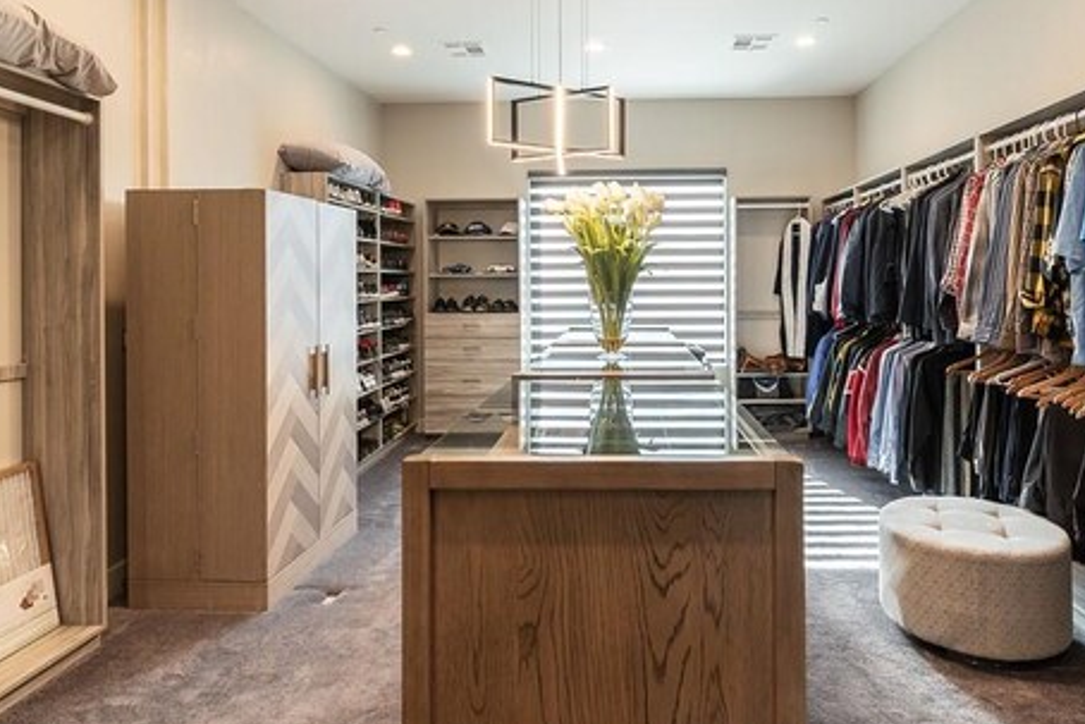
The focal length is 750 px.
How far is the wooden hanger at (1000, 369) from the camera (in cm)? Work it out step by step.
Edge pixels: (974, 370), (1031, 364)
Actual span ≈ 24.5 cm
Apparent span = sqrt((1031 - 974)^2 + (370 - 364)^2) = 57 px
Depth = focal length * actual span / apparent span = 750 * 24.5 / 57 = 322.4 cm
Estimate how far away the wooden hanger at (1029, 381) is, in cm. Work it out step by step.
Edge pixels: (1007, 390), (1064, 369)
Actual span ≈ 23.8 cm
Apparent span = sqrt((1064 - 1007)^2 + (390 - 369)^2) = 61 px
Depth = focal length * actual span / apparent span = 750 * 23.8 / 61 = 292.6 cm
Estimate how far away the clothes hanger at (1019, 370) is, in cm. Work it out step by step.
Edge pixels: (981, 372), (1050, 378)
Actual span ≈ 27.6 cm
Apparent span = sqrt((1050 - 981)^2 + (378 - 372)^2) = 69 px
Depth = focal length * actual span / apparent span = 750 * 27.6 / 69 = 300.0 cm
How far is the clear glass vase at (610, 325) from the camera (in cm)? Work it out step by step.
Edge pixels: (612, 302), (610, 360)
Actual span ≈ 22.0 cm
Apparent span = sqrt((612 - 610)^2 + (360 - 302)^2) = 58 px
Depth = focal length * actual span / apparent span = 750 * 22.0 / 58 = 284.5 cm
